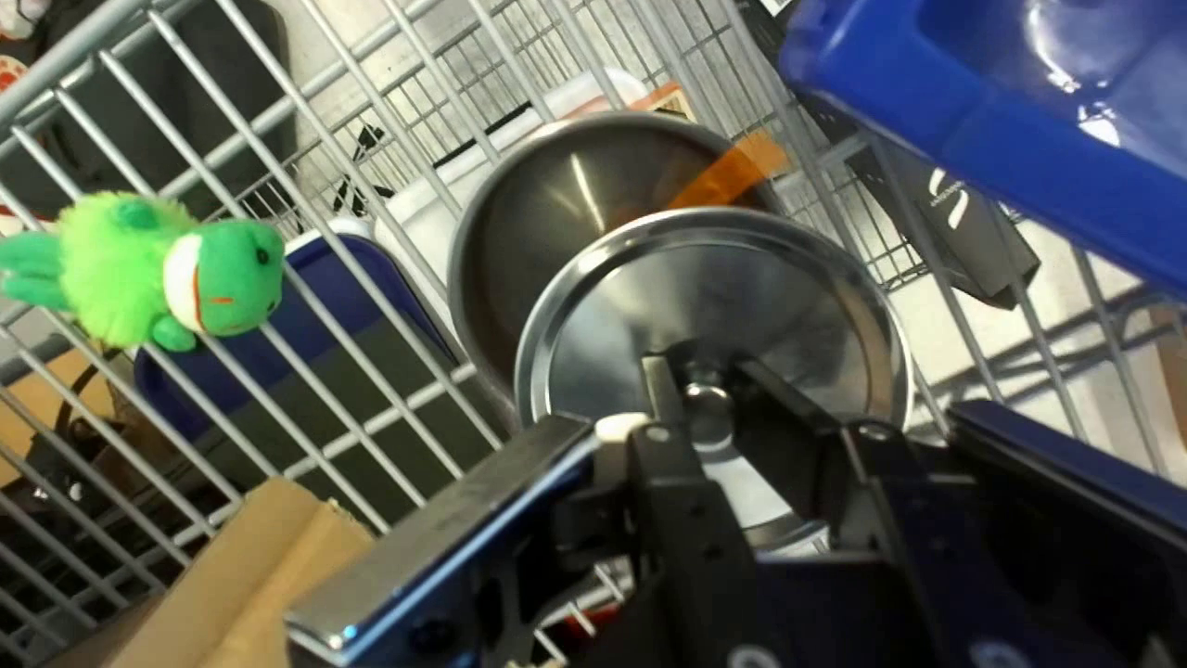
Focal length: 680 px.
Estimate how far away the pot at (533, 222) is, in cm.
19.8
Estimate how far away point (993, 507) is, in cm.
11.0
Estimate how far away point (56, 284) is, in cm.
20.3
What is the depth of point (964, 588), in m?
0.080
